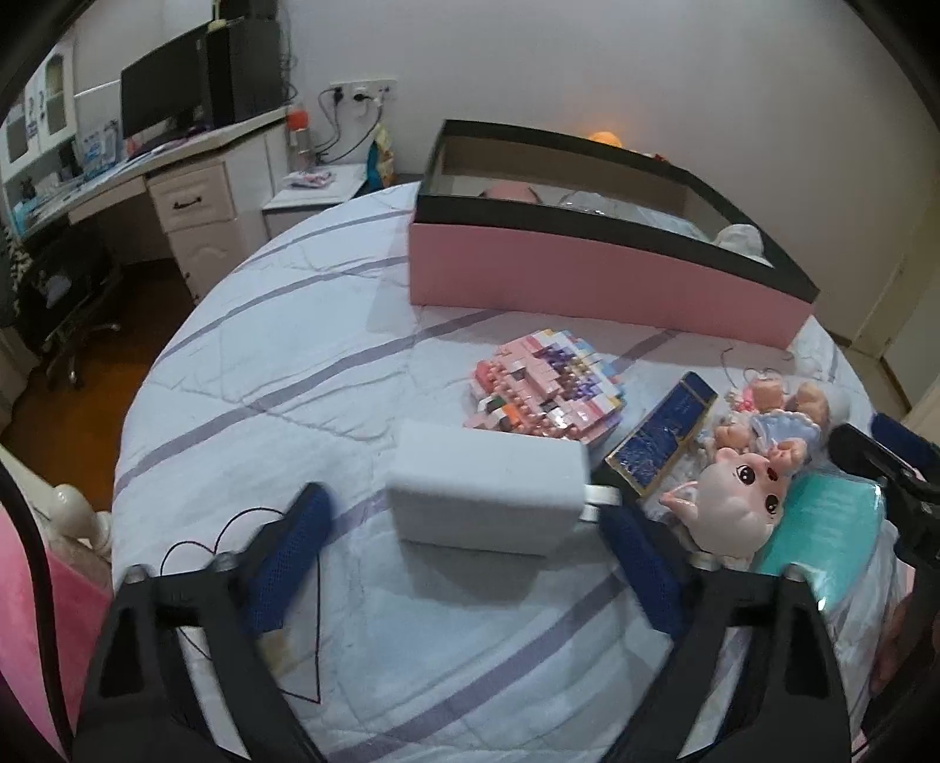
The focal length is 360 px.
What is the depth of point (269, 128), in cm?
77.7
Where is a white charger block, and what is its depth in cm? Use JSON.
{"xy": [465, 488], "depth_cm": 7.9}
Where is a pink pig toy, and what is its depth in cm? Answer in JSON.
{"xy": [735, 509], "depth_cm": 8.7}
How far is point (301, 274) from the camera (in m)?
0.181
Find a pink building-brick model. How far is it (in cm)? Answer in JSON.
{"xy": [546, 382], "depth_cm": 11.7}
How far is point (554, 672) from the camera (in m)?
0.076
